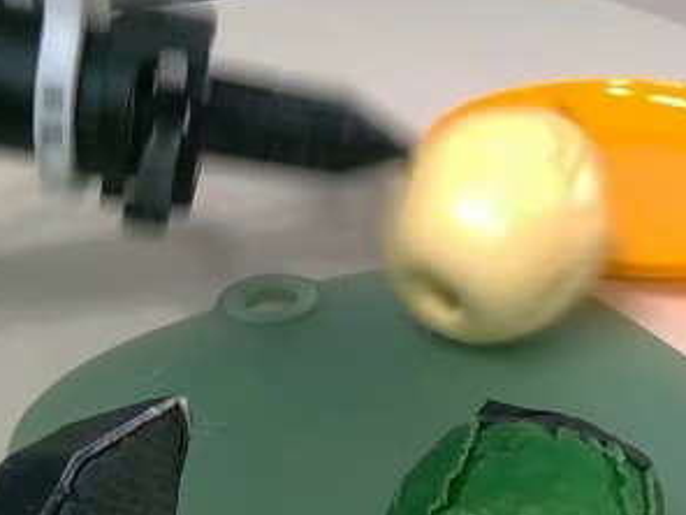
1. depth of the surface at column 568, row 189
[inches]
11.8
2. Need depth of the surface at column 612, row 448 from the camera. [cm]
19.9
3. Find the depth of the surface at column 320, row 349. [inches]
12.5
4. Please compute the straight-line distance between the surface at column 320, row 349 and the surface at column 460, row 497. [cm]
13.6
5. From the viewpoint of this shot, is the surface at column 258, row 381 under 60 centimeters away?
Yes
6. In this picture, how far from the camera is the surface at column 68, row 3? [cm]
28.5
